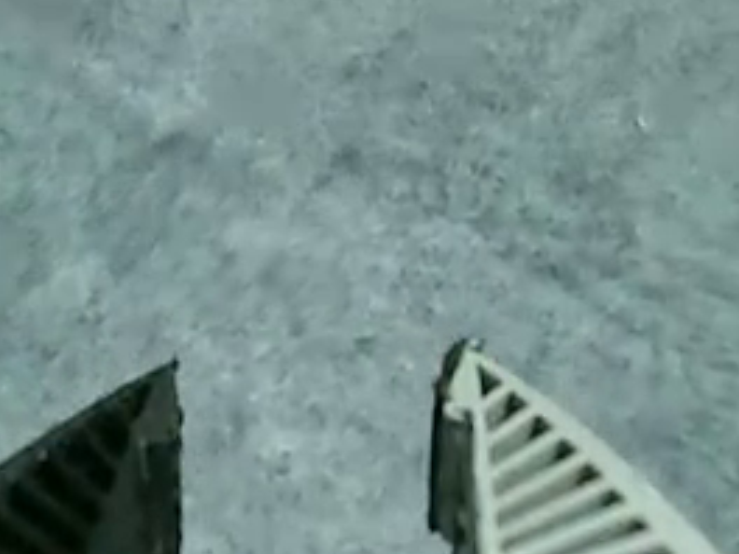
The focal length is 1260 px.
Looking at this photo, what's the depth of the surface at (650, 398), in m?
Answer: About 0.186 m.
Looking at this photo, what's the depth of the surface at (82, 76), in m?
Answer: About 0.183 m.
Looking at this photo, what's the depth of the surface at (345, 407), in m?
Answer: About 0.179 m.
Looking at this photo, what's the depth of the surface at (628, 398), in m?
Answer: About 0.185 m.
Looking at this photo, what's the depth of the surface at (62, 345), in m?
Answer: About 0.176 m.
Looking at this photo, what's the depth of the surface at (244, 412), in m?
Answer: About 0.177 m.
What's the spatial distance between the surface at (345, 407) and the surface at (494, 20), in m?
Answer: About 0.063 m.
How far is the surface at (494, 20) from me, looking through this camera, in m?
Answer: About 0.193 m.
